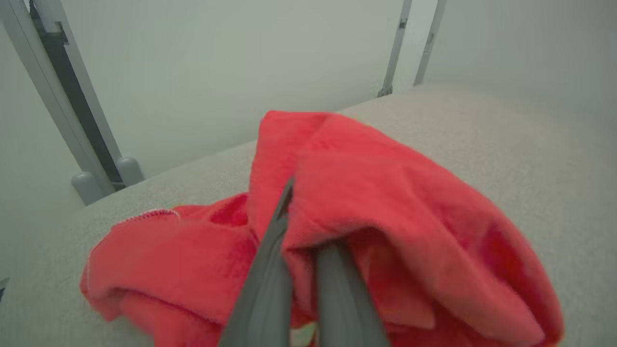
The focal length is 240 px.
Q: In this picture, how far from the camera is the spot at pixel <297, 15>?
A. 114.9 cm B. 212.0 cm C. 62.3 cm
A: C
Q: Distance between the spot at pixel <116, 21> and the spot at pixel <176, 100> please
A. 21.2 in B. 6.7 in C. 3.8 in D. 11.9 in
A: B
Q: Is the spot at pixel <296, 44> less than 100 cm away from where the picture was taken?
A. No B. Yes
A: B
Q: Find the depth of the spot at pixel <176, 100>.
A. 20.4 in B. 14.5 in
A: A
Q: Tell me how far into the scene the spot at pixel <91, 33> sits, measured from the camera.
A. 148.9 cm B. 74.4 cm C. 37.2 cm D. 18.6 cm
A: C
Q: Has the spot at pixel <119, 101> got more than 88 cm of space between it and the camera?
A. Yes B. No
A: B
